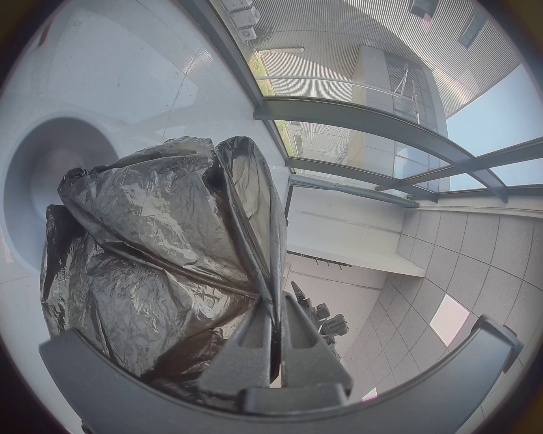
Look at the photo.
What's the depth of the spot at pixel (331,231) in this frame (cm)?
Estimated at 316.1 cm.
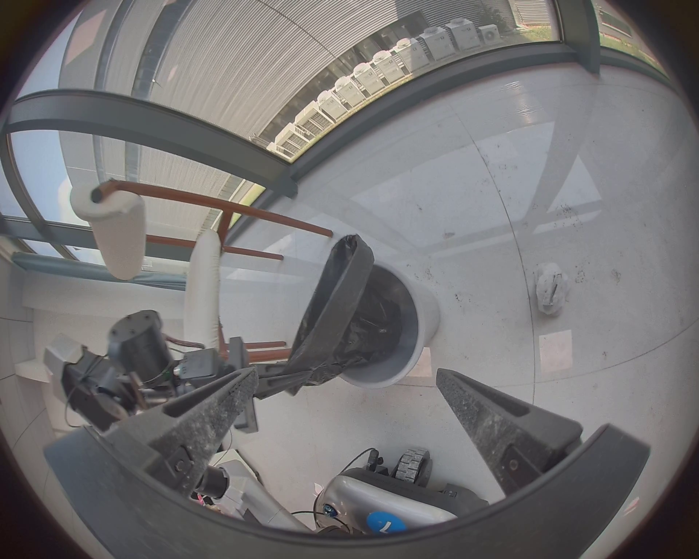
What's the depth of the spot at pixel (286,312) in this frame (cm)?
Estimated at 86.3 cm.
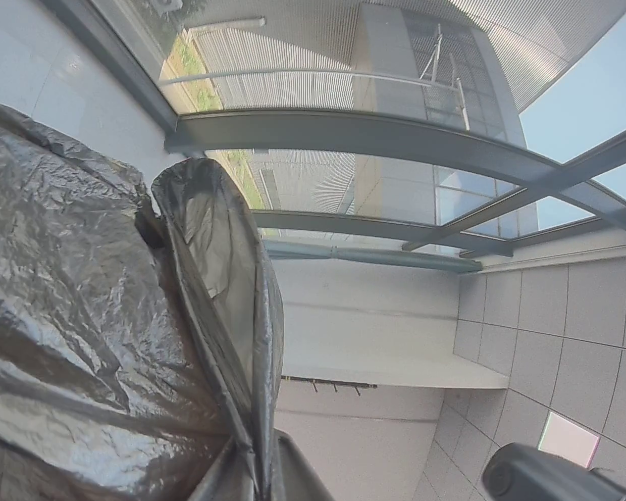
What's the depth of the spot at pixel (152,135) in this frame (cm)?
Estimated at 101.1 cm.
